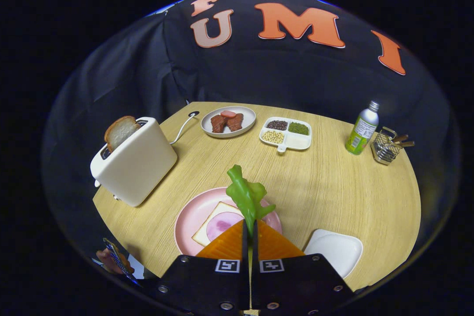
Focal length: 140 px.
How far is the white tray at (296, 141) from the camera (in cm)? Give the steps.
Actual span ~ 16.5 cm
Opposite edges: (260, 131), (311, 140)
Span in the image = sqrt((311 - 260)**2 + (140 - 131)**2) = 52 px
Depth = focal length * actual span / span in the image = 140 * 16.5 / 52 = 44.4 cm
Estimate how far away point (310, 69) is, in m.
0.449
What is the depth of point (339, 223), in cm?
23.7
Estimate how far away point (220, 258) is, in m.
0.073
